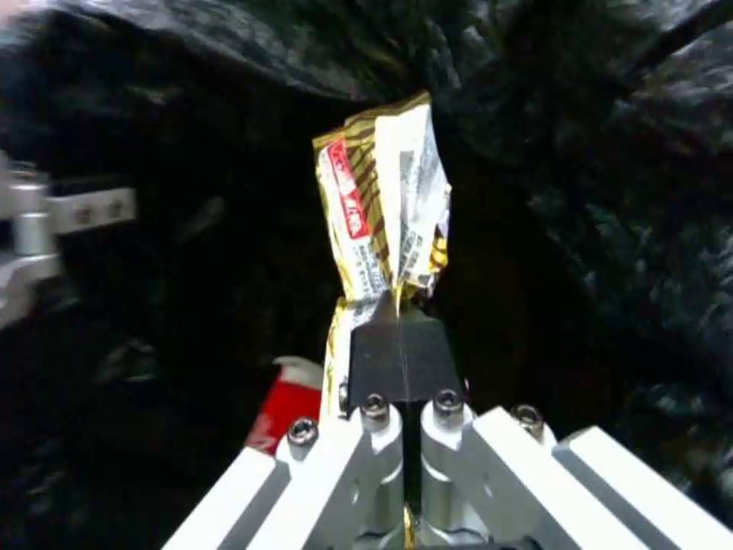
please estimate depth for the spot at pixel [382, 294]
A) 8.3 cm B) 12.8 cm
B
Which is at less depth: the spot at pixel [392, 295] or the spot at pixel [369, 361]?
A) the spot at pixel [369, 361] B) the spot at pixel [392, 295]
A
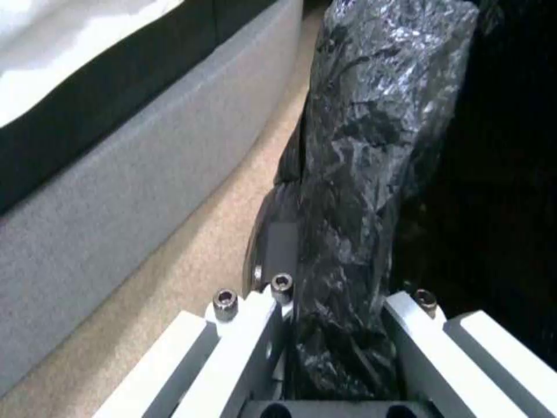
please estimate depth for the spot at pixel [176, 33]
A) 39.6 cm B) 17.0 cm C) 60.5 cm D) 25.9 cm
A
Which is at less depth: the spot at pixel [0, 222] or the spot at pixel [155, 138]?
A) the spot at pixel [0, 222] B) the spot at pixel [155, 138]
A
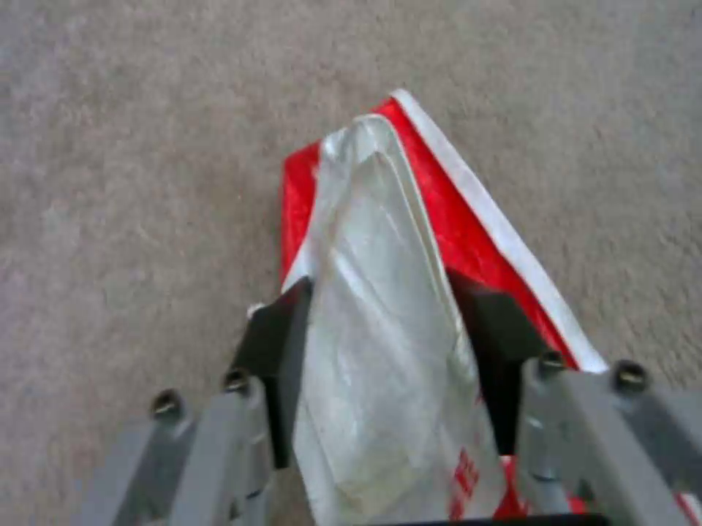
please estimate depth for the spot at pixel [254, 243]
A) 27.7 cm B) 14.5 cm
B
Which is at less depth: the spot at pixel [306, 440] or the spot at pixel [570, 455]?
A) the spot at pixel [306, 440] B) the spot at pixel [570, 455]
B
